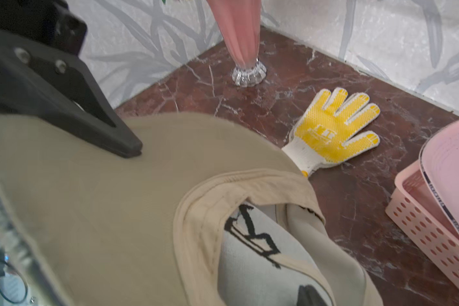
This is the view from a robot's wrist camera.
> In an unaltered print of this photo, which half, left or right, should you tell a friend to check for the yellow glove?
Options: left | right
right
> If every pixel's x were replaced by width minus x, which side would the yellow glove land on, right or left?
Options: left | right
left
